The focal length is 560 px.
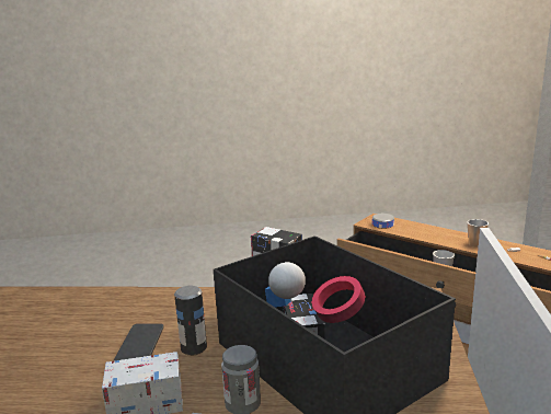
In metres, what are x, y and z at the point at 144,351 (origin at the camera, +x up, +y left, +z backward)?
(-0.290, 0.264, -1.131)

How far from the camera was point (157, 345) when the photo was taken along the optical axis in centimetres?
116.2

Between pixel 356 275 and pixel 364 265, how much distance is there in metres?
0.04

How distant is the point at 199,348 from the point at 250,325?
0.15 meters

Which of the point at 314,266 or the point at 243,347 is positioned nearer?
the point at 243,347

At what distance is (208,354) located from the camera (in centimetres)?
112.3

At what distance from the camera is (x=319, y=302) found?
1088 mm

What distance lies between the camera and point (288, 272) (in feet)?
3.44

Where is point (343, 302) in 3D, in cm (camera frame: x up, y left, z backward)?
(-20.9, -14.7, -120.6)

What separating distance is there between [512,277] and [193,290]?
619mm

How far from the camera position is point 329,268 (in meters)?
1.22

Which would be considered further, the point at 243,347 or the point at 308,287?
the point at 308,287

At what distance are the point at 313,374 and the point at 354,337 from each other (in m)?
0.28

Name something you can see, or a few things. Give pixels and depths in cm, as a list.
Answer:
- jar [241, 380]: 91.7 cm
- ball [286, 280]: 104.3 cm
- can [191, 320]: 109.1 cm

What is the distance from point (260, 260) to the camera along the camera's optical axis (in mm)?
1162

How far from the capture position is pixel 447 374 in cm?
99.8

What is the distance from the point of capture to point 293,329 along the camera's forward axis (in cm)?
90.9
